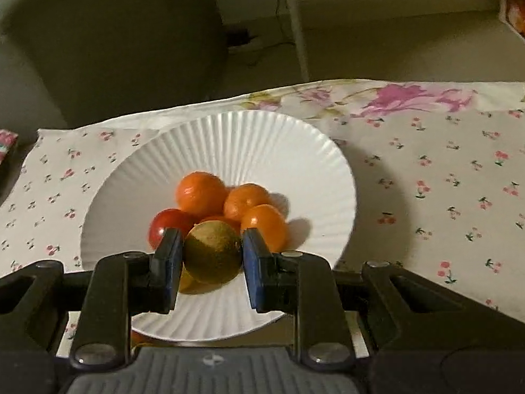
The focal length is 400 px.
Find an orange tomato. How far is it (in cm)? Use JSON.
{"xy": [263, 217], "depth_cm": 25.7}
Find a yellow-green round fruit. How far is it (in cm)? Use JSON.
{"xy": [213, 244], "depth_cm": 13.1}
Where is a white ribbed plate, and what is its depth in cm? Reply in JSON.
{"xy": [278, 152], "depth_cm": 32.7}
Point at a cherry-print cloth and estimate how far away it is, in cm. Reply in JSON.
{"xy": [517, 208], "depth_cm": 24.2}
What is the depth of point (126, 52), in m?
0.624
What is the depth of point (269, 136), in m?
0.336
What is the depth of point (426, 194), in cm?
28.7
